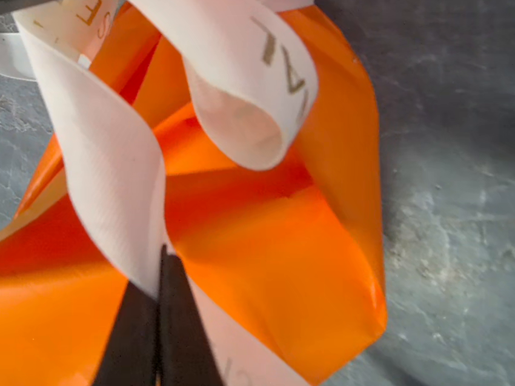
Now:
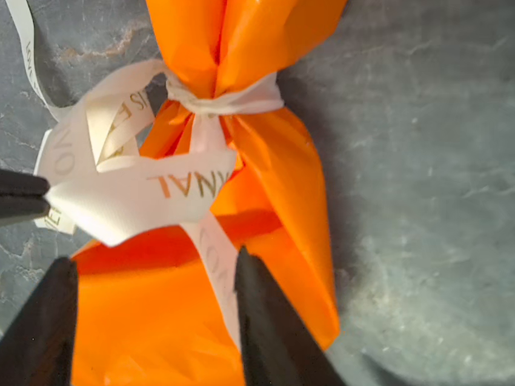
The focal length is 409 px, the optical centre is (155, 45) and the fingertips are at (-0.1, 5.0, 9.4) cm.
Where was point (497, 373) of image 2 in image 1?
out of view
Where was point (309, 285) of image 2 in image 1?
[338, 259]
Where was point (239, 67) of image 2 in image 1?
out of view
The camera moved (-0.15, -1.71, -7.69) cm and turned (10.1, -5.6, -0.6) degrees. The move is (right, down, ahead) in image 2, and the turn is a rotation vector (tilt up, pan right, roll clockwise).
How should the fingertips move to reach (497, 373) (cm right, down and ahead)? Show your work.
Match in image 1: out of view, so can't triangulate
Estimated depth ~ 15.7 cm
Right of the camera ~ 13.2 cm
Down from the camera ~ 11.9 cm
From the fingertips = (right, down, depth) - fingertips = (13.2, 11.9, 15.7) - (-0.1, 5.0, 9.4) = (13.3, 6.9, 6.3) cm
Would the fingertips close on that exact spot? no
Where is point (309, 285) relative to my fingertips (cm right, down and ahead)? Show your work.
Match in image 1: (338, 259)
Lens distortion: small
Corrected for the turn = (338, 259) rotated by (-10.1, 5.6, 0.6) degrees = (412, 380)
Parallax in x = 412 - 309 = 103 px
Pixels from centre = 412 - 155 = 257 px
Depth = (focal length * move right - pixels from centre * move ahead) / parallax = (409 * (-0.15) - 257 * (-7.69)) / 103 = (-61.35 - (-1976.33)) / 103 = 1914.98 / 103 = 18.6 cm
Right of the camera ~ 7.0 cm
Down from the camera ~ 10.2 cm
From the fingertips = (right, down, depth) - fingertips = (7.0, 10.2, 18.6) - (-0.1, 5.0, 9.4) = (7.1, 5.2, 9.2) cm
Would the fingertips close on that exact spot? no
